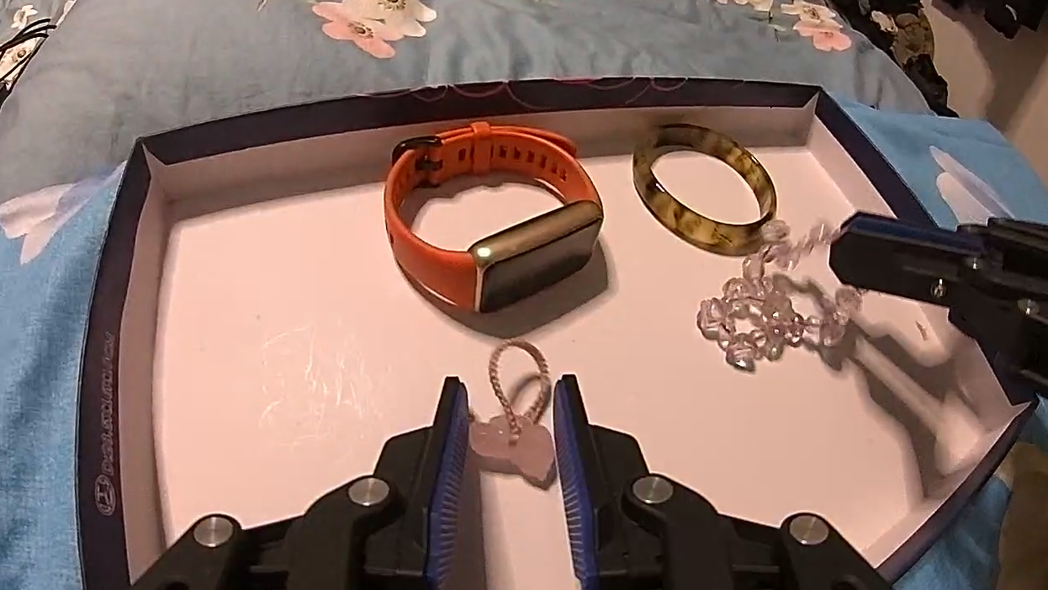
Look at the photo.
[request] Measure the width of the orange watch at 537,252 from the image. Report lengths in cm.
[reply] About 6.4 cm.
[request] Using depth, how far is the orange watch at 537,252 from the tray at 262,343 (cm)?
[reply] About 8.2 cm.
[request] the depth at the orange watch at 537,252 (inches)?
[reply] About 5.5 in.
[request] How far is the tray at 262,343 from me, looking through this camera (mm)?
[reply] About 133 mm.
